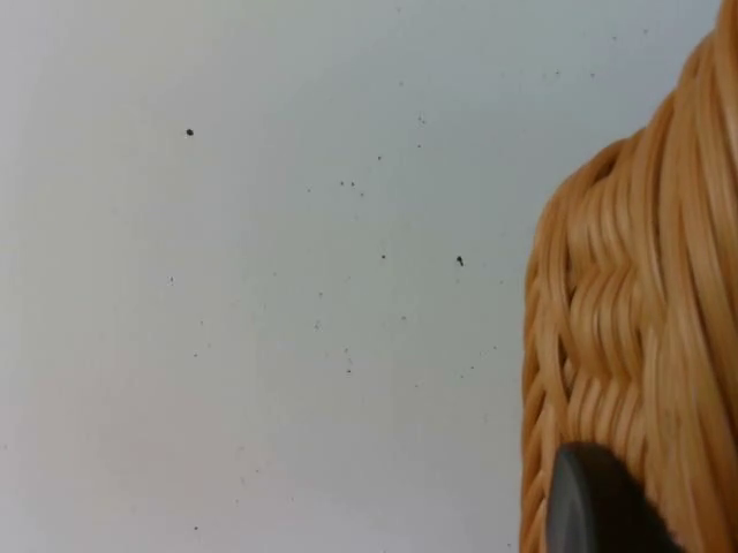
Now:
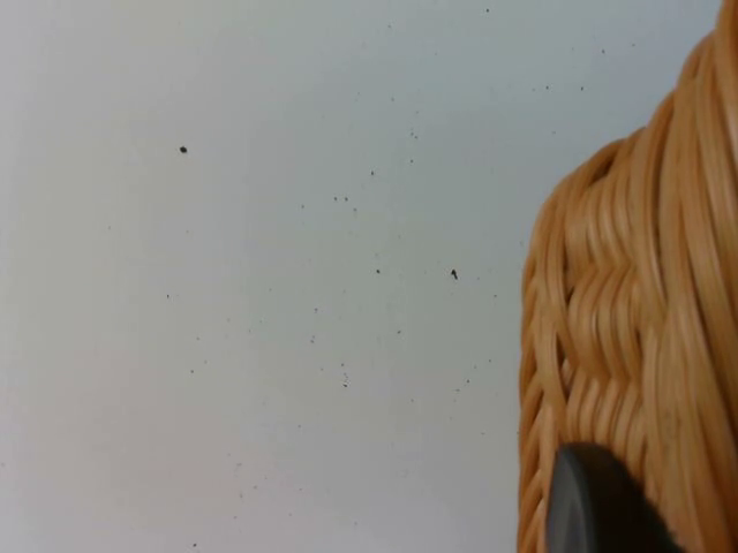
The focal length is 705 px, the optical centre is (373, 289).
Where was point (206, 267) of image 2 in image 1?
[210, 254]
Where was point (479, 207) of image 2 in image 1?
[485, 195]
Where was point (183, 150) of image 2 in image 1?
[189, 133]
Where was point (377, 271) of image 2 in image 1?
[382, 256]
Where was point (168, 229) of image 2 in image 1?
[171, 216]
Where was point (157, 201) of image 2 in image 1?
[160, 186]
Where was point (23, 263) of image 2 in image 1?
[25, 248]
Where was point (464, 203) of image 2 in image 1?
[470, 191]
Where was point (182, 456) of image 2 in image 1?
[185, 444]
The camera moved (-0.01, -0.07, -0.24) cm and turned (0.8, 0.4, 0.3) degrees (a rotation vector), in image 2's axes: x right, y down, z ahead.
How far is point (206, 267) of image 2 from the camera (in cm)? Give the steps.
Match in image 1: (210, 254)
Lens distortion: small
Without the rotation = (210, 254) rotated by (-0.8, -0.4, -0.3) degrees = (205, 265)
Shift in y = 265 - 267 = -2 px, too small to triangulate
Estimated depth ≈ 25.0 cm
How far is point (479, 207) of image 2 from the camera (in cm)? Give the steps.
Match in image 1: (485, 195)
Lens distortion: small
Without the rotation = (485, 195) rotated by (-0.8, -0.4, -0.3) degrees = (479, 205)
Shift in y = 205 - 207 = -2 px, too small to triangulate
Estimated depth ≈ 28.7 cm
